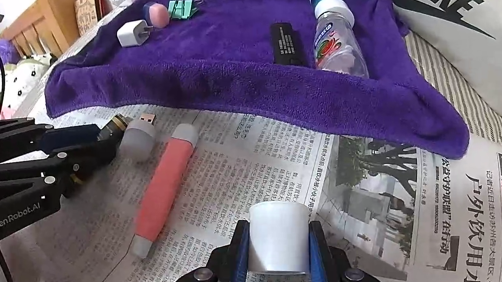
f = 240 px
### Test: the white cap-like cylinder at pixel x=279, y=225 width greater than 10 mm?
Yes

